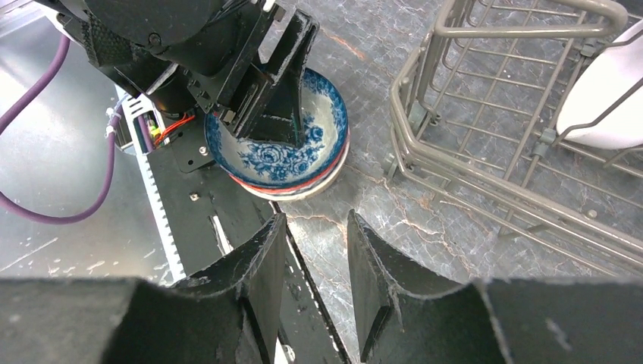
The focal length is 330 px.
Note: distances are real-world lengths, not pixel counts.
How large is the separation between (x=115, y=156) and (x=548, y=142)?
0.48m

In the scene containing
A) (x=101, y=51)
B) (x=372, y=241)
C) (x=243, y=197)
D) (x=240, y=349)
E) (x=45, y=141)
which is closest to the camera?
(x=240, y=349)

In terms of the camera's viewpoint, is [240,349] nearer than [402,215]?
Yes

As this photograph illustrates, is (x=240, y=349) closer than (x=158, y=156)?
Yes

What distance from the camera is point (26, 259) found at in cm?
37.2

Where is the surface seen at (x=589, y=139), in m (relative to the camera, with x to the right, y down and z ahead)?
(0.220, -0.035, 0.265)

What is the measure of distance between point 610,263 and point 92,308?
392 millimetres

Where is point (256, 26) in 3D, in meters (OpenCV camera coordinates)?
(-0.041, -0.102, 0.213)

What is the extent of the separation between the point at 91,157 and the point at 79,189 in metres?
0.04

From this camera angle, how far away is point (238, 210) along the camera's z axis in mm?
354

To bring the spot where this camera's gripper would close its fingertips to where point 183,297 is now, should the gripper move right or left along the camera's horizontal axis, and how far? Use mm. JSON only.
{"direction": "left", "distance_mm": 16}

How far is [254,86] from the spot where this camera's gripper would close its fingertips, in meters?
0.13

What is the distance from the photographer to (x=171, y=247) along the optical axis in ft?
1.16

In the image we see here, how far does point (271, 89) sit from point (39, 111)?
399 millimetres

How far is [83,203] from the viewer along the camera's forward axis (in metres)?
0.38

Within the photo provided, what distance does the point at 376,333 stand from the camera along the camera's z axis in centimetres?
7.4

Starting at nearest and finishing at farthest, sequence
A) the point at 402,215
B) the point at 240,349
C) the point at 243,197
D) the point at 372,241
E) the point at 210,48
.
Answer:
the point at 240,349, the point at 372,241, the point at 210,48, the point at 402,215, the point at 243,197

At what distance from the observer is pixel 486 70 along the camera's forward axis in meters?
0.37

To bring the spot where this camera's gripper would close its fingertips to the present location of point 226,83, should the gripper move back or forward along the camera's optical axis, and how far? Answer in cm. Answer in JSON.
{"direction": "forward", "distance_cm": 7.6}

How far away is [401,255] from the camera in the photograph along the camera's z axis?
9.6 centimetres

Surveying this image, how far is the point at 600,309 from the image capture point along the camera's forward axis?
0.106ft

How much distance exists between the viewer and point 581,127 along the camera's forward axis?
26.5 centimetres

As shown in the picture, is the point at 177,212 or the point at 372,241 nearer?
the point at 372,241

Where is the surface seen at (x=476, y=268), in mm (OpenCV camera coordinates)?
(148, 81, 307)

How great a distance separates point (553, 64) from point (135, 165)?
490mm

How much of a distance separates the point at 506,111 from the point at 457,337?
372mm

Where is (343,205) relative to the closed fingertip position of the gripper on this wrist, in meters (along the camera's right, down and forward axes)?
(0.026, 0.007, 0.194)
